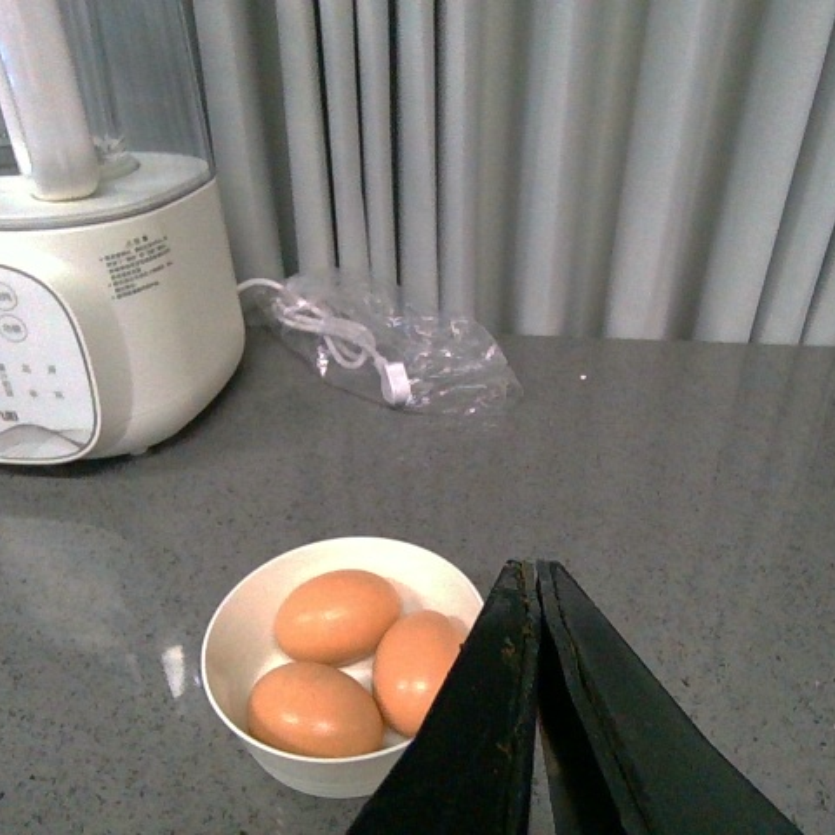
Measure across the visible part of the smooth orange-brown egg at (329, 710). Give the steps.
Actual size ≈ 5.1 cm
Edge pixels: (250, 704), (380, 715)
Apparent size = sqrt((380 - 250)^2 + (715 - 704)^2) = 130 px
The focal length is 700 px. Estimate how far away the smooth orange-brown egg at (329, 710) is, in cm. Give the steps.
Depth = focal length * actual size / apparent size = 700 * 5.1 / 130 = 27.5 cm
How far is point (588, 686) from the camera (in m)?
0.073
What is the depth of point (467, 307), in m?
0.674
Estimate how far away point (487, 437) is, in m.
0.515
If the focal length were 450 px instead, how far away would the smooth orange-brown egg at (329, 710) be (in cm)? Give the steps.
Depth = focal length * actual size / apparent size = 450 * 5.1 / 130 = 17.7 cm
